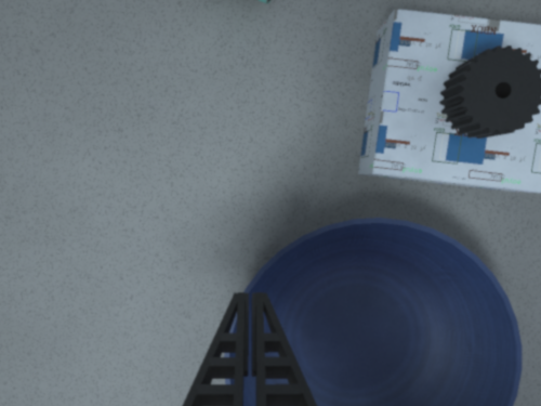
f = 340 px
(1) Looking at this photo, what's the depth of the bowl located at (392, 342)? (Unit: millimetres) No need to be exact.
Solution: about 238 mm
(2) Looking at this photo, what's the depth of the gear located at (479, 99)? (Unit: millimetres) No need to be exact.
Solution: about 181 mm
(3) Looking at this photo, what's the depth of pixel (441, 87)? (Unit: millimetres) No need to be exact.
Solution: about 199 mm
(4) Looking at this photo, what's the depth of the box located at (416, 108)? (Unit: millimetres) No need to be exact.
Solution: about 200 mm
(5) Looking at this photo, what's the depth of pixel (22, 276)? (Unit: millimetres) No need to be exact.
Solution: about 232 mm
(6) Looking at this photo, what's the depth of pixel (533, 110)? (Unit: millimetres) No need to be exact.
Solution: about 182 mm
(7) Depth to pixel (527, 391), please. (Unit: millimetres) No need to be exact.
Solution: about 248 mm
